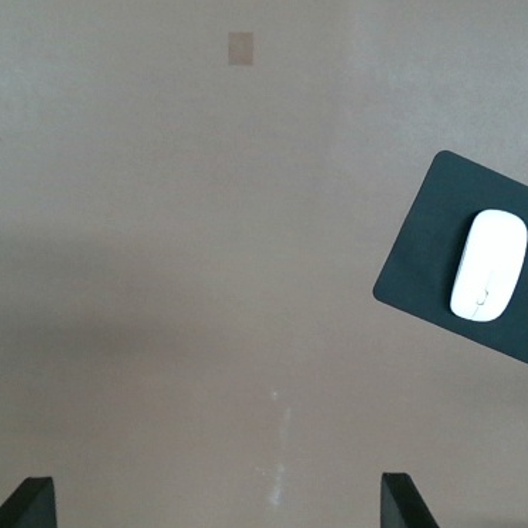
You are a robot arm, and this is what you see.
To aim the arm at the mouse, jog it 0.235 meters right and 0.043 meters up.
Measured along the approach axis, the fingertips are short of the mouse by 0.372 meters.
